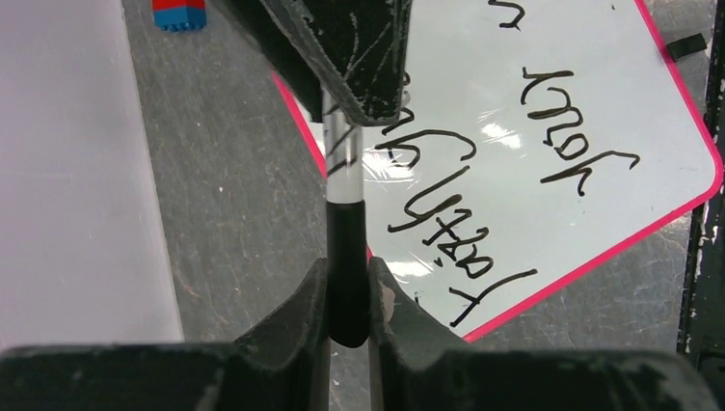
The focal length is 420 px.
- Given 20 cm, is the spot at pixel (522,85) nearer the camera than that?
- No
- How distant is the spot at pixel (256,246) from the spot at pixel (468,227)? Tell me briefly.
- Looks like 39.3 cm.
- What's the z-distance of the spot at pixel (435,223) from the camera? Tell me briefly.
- It's about 28.0 cm away.
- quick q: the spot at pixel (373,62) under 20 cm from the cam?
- Yes
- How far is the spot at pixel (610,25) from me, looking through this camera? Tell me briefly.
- 31.5 cm or so.
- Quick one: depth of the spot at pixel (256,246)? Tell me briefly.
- 60.2 cm.
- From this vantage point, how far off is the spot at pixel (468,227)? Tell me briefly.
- 28.3 cm.
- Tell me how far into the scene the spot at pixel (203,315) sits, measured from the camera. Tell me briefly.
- About 69.6 cm.
